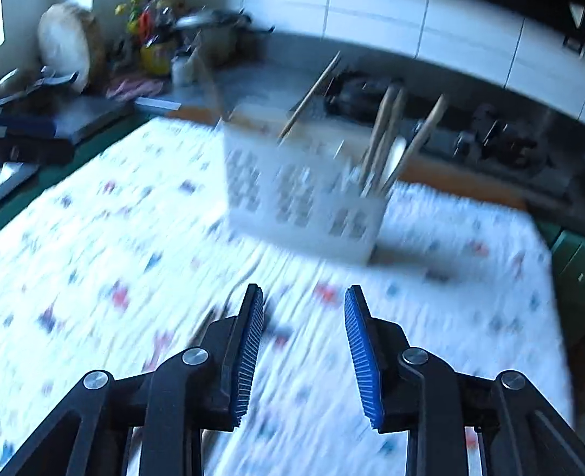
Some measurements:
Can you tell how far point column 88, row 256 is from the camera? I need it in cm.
36.3 cm
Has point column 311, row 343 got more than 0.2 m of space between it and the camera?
yes
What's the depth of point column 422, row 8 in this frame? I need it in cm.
81.7 cm
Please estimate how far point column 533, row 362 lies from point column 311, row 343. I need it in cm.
26.3 cm
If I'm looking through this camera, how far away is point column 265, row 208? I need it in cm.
37.5 cm
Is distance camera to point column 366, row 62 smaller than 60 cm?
no
